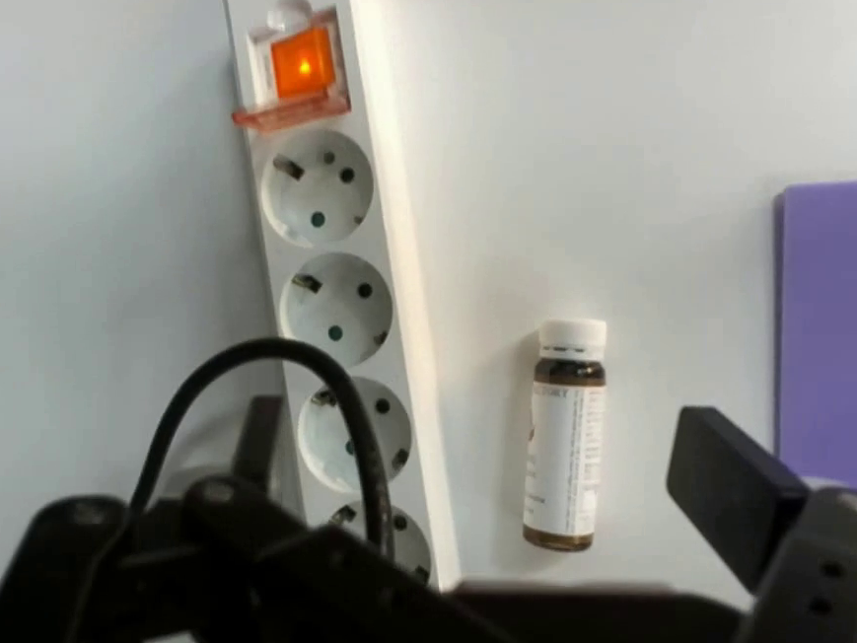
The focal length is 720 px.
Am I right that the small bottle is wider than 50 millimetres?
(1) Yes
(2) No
2

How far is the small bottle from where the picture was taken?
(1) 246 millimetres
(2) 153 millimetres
1

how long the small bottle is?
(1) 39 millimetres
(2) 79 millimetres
2

